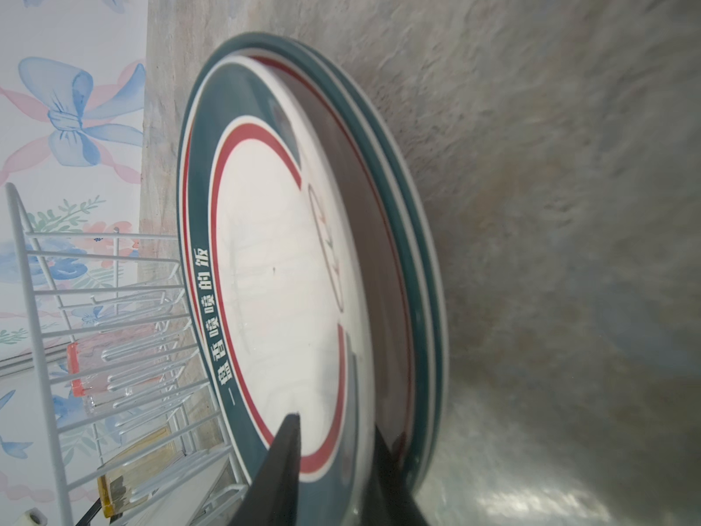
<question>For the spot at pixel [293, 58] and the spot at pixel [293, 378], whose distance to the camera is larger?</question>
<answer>spot at pixel [293, 378]</answer>
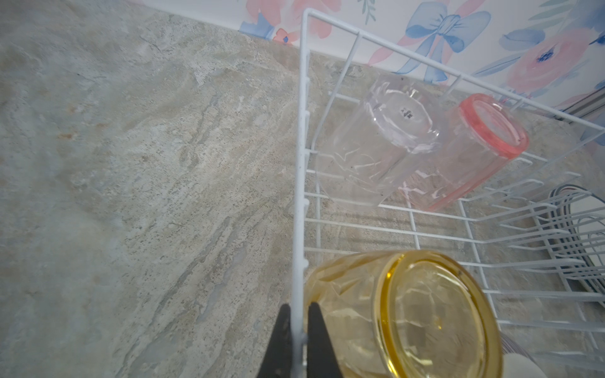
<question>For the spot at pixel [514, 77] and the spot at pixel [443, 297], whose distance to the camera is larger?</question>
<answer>spot at pixel [514, 77]</answer>
